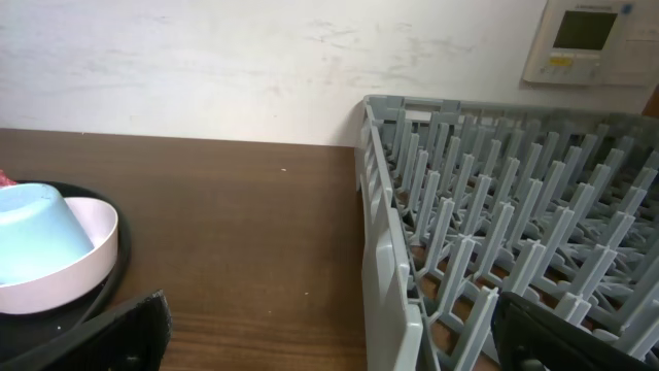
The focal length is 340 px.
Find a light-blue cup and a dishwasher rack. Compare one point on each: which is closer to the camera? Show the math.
Light-blue cup: pixel (44, 240), depth ≈ 26.5 cm
Dishwasher rack: pixel (481, 186), depth ≈ 36.3 cm
Comparison: 26.5 < 36.3
Answer: light-blue cup
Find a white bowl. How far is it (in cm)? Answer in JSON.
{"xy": [31, 297], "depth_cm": 25.9}
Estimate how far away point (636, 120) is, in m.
0.50
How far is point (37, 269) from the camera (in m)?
0.27
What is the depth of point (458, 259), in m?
0.26
